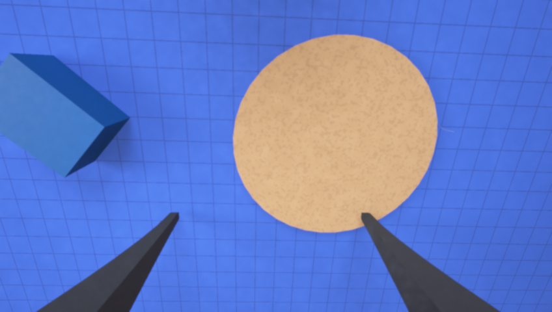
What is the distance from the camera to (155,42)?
11.0 centimetres

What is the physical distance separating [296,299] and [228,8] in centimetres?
15.6

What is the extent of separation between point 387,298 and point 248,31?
164 mm

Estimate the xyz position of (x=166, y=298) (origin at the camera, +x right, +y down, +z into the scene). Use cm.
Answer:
(-6.4, 8.3, 15.4)

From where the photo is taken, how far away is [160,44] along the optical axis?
0.363ft

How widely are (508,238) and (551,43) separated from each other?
99mm

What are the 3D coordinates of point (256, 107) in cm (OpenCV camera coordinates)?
(-0.8, -2.1, 11.6)

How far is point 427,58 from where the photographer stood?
0.12 metres

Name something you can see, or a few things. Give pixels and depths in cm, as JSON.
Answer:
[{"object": "block", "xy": [55, 112], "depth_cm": 9.9}, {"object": "coaster", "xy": [334, 132], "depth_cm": 12.1}]

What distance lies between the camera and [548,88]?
12.0cm

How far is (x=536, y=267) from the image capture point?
153 mm

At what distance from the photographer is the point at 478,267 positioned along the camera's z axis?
152 millimetres

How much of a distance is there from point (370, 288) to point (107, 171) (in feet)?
0.51

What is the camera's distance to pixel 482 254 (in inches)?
5.88

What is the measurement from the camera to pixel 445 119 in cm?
12.4
